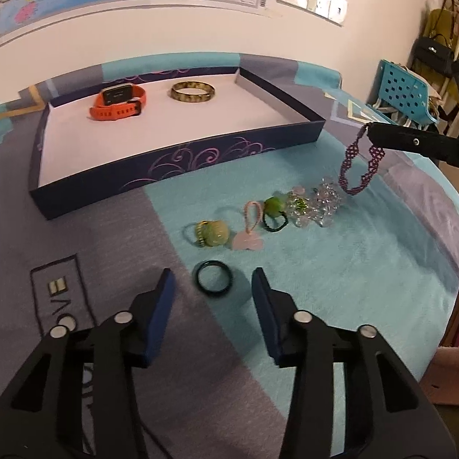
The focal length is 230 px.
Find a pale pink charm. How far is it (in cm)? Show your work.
Location: (244, 240)
Endpoints: (232, 240), (262, 240)
Apparent size = 262 - 232 = 30 px
Actual size ≈ 2.1 cm
Distance = focal length × actual size / apparent size = 230 × 2.1 / 30 = 16.1 cm
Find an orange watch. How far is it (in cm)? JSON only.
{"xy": [132, 104], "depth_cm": 21.9}
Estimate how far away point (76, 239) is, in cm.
13.4
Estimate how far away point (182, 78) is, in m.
0.284
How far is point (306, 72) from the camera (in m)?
0.441
